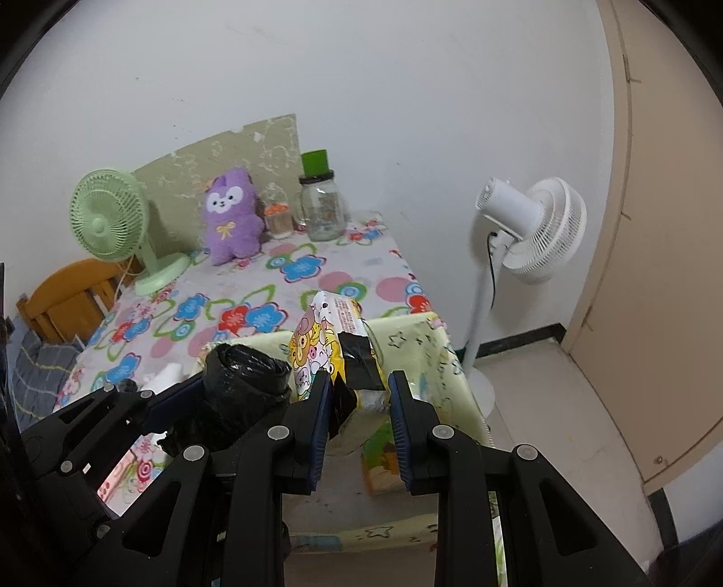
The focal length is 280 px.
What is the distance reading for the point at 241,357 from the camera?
12.0 centimetres

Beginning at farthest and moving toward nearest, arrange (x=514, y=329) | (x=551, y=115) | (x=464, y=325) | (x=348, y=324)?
(x=514, y=329) → (x=464, y=325) → (x=551, y=115) → (x=348, y=324)

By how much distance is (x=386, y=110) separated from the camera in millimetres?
526

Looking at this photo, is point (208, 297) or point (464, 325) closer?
point (208, 297)

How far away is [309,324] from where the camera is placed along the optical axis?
0.15 metres

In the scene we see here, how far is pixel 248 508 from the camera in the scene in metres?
0.05

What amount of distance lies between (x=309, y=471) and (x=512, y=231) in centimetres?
67.3

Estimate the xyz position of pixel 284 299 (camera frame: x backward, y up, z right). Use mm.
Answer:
(-418, 16, -115)

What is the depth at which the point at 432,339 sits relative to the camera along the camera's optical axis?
20.0 centimetres

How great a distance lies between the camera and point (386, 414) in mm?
114

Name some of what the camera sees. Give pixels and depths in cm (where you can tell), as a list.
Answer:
- white floor fan [533, 226]: 53.4 cm
- table [233, 290]: 46.2 cm
- door [655, 226]
- wooden chair [68, 303]
- yellow cartoon-print packet [326, 348]: 12.8 cm

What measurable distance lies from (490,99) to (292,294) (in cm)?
68.8

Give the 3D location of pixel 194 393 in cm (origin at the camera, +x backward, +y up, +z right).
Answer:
(-12.3, -4.4, -8.6)

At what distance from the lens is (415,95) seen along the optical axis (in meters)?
0.51

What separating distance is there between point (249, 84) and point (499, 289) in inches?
38.69

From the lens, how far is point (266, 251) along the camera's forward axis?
0.57m

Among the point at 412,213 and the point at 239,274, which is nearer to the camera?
the point at 239,274

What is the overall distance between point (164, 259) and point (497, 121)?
956mm
